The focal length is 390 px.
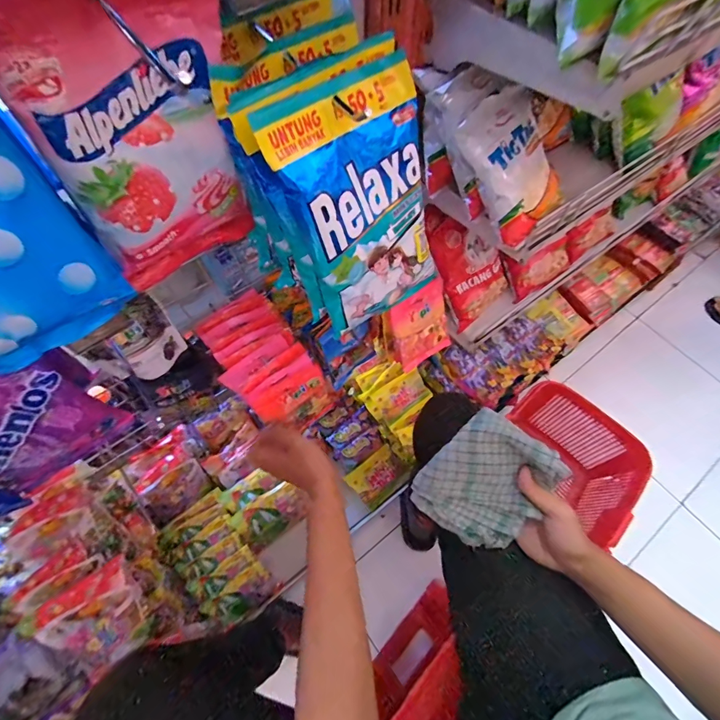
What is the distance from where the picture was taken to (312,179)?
269mm

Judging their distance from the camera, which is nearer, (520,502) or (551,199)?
(520,502)

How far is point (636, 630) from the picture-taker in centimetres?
38.6

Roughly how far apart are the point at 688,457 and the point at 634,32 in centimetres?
137.5

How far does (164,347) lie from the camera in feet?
1.607

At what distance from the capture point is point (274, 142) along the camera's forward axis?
0.823 ft

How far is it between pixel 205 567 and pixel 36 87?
2.508 ft

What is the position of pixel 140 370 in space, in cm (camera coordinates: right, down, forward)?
(-27.3, 1.3, 48.1)

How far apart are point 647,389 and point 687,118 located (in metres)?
0.971

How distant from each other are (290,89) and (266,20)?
0.292 feet

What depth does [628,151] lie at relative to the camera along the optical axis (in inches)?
21.87

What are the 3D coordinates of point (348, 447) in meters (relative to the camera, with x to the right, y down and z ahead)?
(-0.025, 0.192, 0.848)

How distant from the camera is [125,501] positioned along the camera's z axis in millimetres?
696

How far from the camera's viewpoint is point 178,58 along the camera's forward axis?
0.825ft

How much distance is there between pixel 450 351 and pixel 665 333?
93.8 cm

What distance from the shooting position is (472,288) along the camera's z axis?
2.282ft

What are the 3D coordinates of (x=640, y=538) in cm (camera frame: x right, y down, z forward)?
(76.4, 48.4, 105.3)

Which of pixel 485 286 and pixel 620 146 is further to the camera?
pixel 485 286

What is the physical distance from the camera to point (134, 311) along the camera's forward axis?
44.0 centimetres

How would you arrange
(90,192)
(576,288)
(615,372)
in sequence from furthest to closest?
(615,372) → (576,288) → (90,192)

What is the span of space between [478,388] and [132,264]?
0.736 m

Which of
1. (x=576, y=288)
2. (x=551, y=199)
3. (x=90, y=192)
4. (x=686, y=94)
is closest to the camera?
(x=90, y=192)

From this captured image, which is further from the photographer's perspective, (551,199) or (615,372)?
(615,372)
